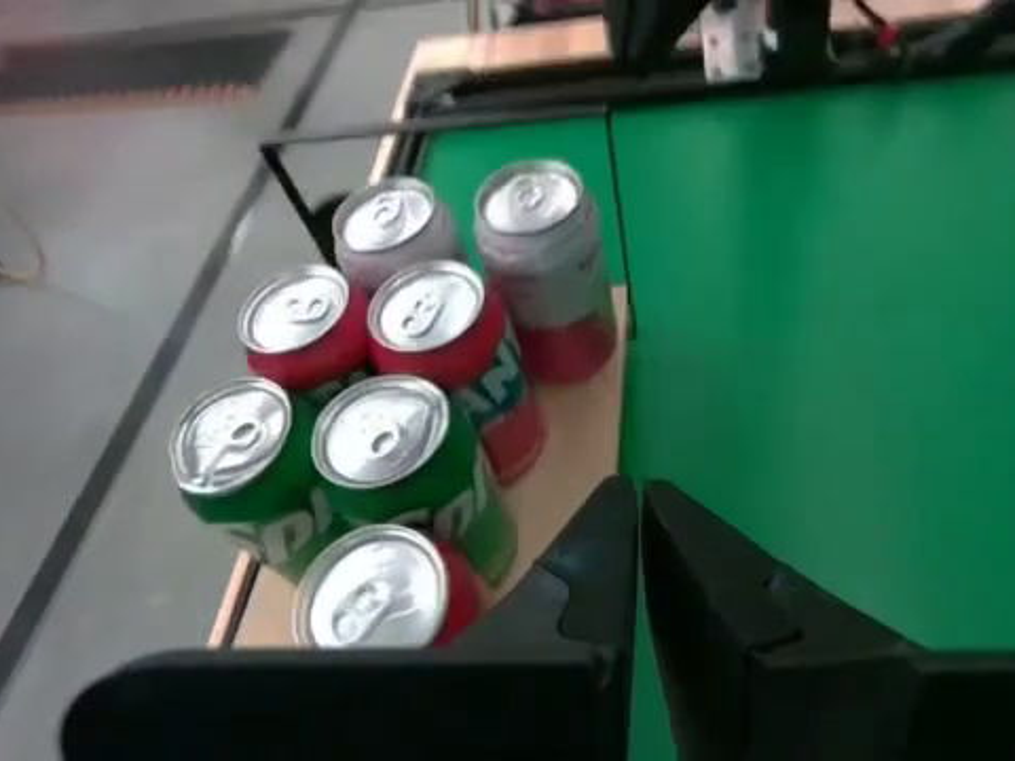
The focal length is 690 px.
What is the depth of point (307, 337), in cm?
30.3
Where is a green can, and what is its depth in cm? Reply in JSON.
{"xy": [396, 453], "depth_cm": 25.7}
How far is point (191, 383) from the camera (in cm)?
166.9
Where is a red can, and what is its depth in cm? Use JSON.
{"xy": [438, 328], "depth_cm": 29.3}
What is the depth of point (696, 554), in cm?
7.7
